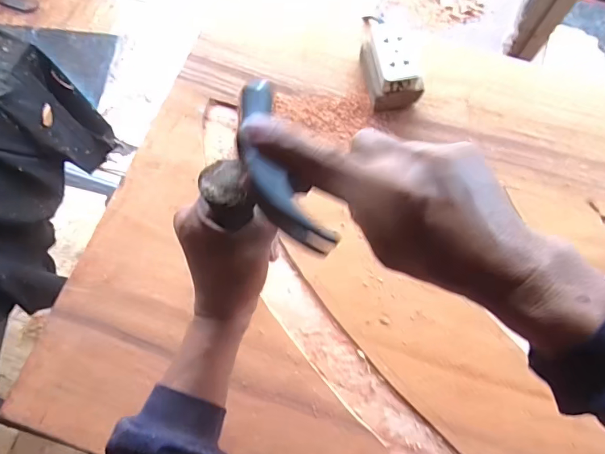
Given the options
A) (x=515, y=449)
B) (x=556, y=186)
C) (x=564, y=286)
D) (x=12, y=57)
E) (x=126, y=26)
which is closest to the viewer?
(x=564, y=286)

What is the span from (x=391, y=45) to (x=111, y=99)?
4.584 ft

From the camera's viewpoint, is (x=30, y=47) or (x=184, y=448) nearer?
(x=184, y=448)

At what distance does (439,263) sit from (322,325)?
0.230 m

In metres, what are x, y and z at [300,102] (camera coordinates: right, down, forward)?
(-0.003, -0.156, 0.535)

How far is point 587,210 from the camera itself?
1.605 ft

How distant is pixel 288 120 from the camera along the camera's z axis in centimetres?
53.0

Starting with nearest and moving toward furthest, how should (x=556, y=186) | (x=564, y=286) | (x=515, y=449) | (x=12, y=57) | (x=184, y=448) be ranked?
(x=564, y=286), (x=184, y=448), (x=515, y=449), (x=556, y=186), (x=12, y=57)

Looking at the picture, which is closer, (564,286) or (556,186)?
(564,286)

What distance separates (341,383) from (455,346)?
0.124 m

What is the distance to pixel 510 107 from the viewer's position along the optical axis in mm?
531

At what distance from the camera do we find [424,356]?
44.3 cm

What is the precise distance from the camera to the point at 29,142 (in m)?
0.617

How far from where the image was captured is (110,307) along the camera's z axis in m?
0.456

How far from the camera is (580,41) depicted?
1.499 meters

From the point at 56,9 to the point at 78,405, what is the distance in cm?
179.0

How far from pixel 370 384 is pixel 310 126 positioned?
0.997ft

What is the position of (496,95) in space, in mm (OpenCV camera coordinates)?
(243, -165, 536)

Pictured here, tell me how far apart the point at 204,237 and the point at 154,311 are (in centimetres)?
18.5

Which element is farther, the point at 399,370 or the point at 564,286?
the point at 399,370

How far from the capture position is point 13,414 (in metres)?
0.423

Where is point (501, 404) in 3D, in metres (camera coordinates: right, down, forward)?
(0.197, 0.176, 0.423)

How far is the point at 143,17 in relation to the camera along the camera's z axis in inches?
65.92
